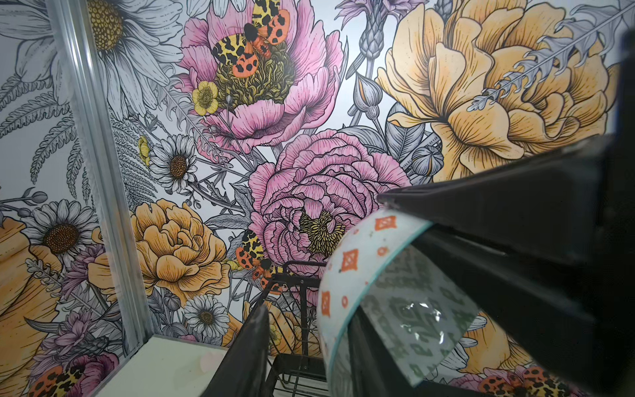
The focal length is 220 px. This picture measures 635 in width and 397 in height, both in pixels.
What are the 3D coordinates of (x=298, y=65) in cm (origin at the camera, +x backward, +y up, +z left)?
(-39.7, 21.0, 1.9)

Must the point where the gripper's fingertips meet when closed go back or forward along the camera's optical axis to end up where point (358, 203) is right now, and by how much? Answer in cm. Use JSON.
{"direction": "forward", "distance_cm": 33.4}

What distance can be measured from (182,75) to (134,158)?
0.21 m

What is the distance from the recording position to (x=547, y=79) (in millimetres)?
332

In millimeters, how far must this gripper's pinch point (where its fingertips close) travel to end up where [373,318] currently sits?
63

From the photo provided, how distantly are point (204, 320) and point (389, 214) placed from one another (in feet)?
2.09

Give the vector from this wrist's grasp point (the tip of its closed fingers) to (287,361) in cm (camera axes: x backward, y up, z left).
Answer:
(-36.4, -27.7, 4.3)

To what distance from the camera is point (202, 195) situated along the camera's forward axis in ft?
1.61

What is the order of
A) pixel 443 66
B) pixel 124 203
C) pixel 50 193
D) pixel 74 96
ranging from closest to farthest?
pixel 443 66 → pixel 50 193 → pixel 74 96 → pixel 124 203

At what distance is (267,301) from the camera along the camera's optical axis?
1.702 feet

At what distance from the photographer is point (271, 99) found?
41.9cm

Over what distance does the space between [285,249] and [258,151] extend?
0.20 meters

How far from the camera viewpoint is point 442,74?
35.8cm

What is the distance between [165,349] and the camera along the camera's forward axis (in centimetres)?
54.8

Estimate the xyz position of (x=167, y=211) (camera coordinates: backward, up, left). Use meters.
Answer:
(-0.518, -0.043, 0.329)

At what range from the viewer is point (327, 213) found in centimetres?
44.4

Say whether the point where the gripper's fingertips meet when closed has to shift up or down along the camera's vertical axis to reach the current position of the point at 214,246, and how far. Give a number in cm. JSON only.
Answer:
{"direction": "down", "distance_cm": 6.9}

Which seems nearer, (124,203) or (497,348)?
(497,348)

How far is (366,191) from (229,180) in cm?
28.1

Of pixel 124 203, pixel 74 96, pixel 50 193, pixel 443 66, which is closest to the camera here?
pixel 443 66

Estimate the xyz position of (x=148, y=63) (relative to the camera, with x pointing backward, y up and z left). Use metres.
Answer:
(-0.446, 0.240, 0.323)

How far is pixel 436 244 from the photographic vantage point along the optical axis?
8.0 centimetres

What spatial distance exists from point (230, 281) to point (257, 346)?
51.4 cm

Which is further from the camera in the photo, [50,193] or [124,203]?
[124,203]

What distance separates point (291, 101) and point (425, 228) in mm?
377

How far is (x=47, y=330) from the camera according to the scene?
1.393ft
